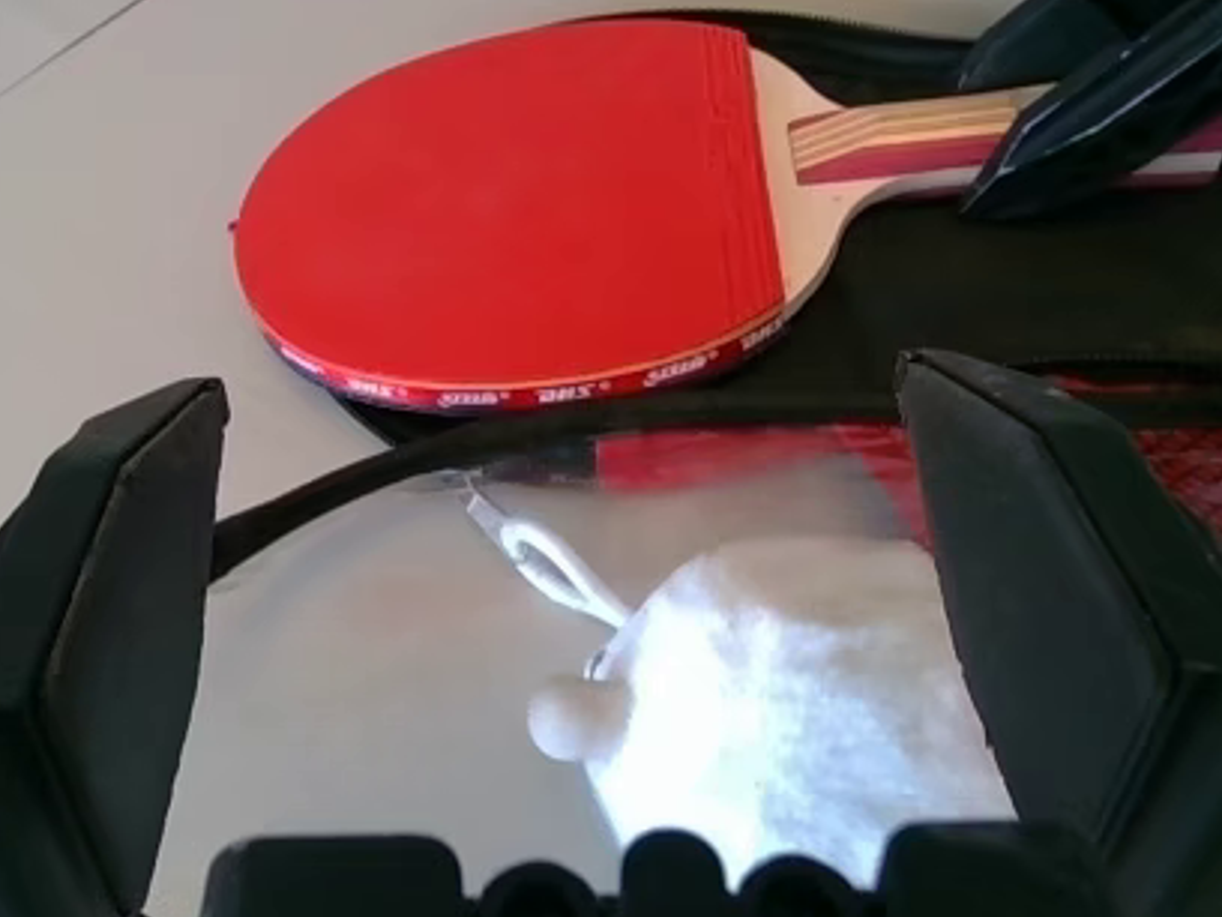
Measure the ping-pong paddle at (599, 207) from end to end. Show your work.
Real size ≈ 20.0 cm
Endpoints: (239, 259), (989, 152)
Apparent size = √((989 − 239)² + (259 − 152)²) = 758 px
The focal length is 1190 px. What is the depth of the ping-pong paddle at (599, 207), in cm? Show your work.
Depth = focal length × real size / apparent size = 1190 × 20.0 / 758 = 31.4 cm
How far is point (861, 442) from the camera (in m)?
0.264
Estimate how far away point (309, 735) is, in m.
0.253
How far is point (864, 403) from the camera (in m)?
0.262
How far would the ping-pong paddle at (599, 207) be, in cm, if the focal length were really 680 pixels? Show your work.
Depth = focal length × real size / apparent size = 680 × 20.0 / 758 = 17.9 cm
